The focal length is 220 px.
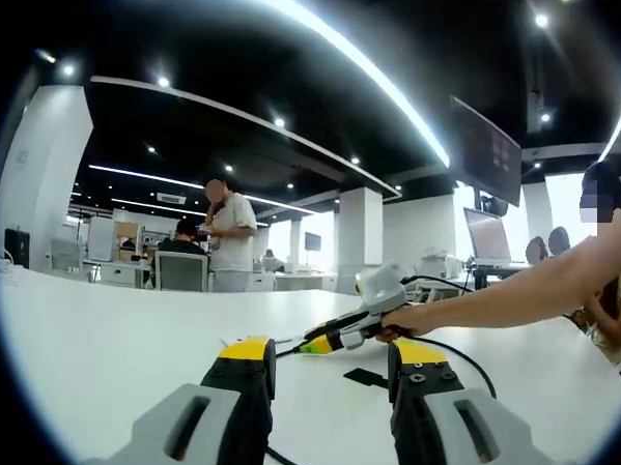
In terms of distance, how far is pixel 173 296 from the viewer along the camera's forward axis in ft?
2.162

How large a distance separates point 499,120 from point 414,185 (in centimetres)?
262.8

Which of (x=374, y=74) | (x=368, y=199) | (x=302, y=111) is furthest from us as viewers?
(x=368, y=199)

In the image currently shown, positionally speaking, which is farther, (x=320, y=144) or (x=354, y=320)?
(x=320, y=144)

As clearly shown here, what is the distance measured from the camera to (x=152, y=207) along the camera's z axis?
208.86 inches

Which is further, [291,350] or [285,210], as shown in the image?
[285,210]

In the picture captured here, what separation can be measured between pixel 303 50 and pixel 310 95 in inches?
27.59

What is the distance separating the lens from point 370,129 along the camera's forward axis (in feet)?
9.459

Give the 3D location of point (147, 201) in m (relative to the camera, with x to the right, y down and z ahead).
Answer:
(-4.739, -0.911, 5.011)

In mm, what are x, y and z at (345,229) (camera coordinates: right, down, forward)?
(698, -62, 4316)

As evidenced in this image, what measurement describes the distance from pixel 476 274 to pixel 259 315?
82.6 cm

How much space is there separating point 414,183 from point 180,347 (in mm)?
4914

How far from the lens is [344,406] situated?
0.175m

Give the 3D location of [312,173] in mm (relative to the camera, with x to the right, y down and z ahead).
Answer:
(32, -1189, 4317)

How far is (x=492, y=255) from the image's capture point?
2.244 ft

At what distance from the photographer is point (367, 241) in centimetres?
392.2

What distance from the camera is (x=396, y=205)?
4.905 meters

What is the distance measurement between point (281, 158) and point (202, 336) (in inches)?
148.50

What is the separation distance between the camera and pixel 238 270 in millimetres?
1636

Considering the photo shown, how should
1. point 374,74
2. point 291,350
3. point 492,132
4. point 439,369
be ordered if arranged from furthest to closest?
point 374,74
point 492,132
point 291,350
point 439,369

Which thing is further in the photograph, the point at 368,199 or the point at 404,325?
the point at 368,199

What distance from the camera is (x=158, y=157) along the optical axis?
347.4cm

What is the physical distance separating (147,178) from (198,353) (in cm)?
572.2
